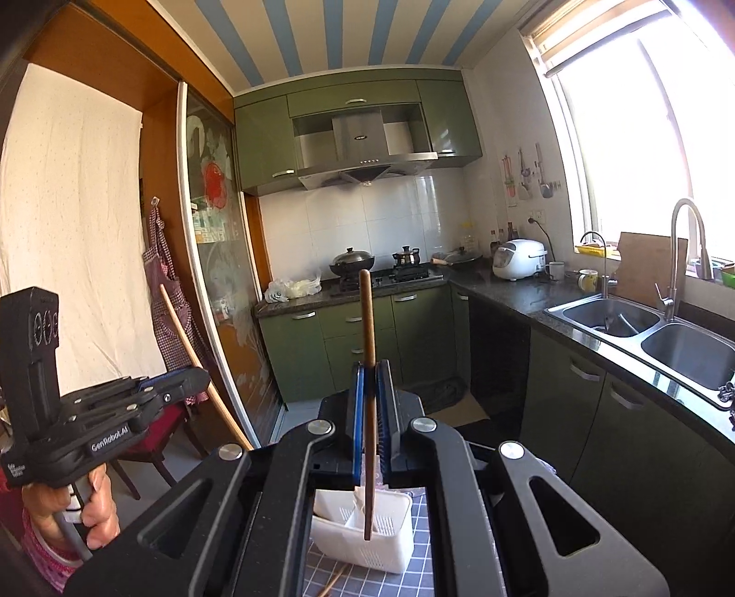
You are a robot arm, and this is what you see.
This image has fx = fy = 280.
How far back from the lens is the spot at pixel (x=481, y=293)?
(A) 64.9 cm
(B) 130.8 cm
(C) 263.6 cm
(B) 130.8 cm
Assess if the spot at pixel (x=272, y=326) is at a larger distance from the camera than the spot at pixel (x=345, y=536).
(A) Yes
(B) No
(A) Yes
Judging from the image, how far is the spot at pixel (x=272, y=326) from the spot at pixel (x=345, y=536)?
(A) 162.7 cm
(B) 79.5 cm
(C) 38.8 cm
(A) 162.7 cm
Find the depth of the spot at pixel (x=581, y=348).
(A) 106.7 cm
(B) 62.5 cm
(B) 62.5 cm
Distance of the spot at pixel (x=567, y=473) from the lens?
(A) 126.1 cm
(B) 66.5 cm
(B) 66.5 cm
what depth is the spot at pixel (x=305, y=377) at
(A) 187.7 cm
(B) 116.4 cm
(A) 187.7 cm
